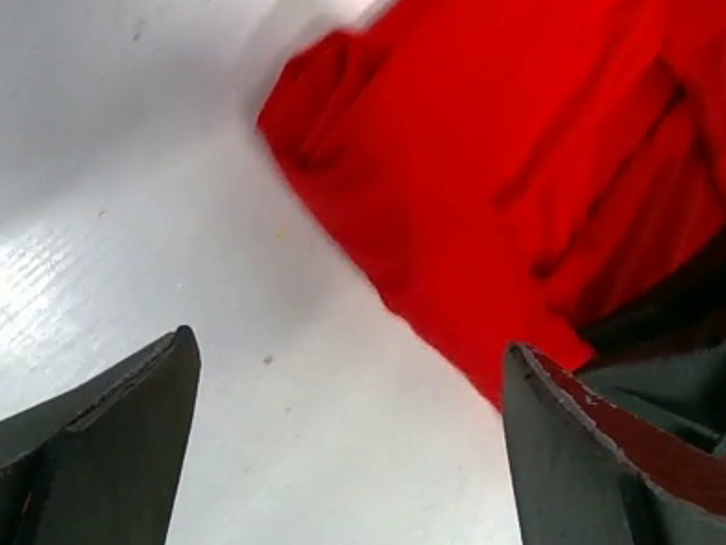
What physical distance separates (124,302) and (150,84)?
0.06 metres

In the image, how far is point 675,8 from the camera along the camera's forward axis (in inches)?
11.64

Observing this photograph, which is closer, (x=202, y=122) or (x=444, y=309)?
(x=202, y=122)

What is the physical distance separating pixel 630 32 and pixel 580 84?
2.8 cm

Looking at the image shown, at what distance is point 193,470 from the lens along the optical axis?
0.785 ft

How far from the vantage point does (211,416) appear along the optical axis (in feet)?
0.78

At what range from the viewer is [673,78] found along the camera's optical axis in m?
0.32

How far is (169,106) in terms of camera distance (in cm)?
19.6

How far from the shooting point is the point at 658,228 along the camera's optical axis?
0.34 m

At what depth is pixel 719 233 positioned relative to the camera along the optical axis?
0.29 metres

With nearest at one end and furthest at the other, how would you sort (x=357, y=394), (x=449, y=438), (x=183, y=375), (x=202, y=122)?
(x=183, y=375), (x=202, y=122), (x=357, y=394), (x=449, y=438)

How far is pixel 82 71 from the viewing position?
7.10 inches

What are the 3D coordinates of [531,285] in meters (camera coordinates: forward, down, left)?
(0.280, 0.005, -0.065)

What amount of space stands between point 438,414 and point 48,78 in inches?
7.85

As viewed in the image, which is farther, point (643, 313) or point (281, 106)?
point (643, 313)

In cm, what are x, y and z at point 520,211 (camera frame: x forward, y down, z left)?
(28.4, -2.4, -6.2)

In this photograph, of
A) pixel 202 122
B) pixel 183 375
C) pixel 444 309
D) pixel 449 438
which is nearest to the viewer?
pixel 183 375

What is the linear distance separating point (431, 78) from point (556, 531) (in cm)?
16.6

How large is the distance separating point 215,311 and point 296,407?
0.174ft

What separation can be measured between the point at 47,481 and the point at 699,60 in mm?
314

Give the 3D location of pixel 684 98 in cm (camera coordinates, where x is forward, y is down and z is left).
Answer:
(32.7, -8.0, -14.8)

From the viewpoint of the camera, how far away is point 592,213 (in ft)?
1.05

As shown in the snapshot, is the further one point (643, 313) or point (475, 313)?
point (643, 313)
